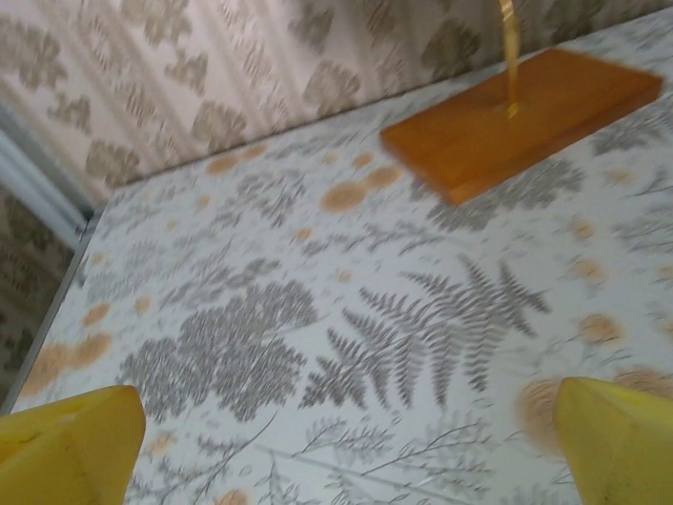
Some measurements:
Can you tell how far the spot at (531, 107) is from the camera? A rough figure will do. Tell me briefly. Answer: 14 in or so.
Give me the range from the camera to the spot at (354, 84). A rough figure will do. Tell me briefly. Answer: Roughly 19 in from the viewpoint.
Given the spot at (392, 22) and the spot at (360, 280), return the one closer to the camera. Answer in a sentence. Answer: I'd say the spot at (360, 280).
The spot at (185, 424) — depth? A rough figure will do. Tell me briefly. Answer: Around 10 in.
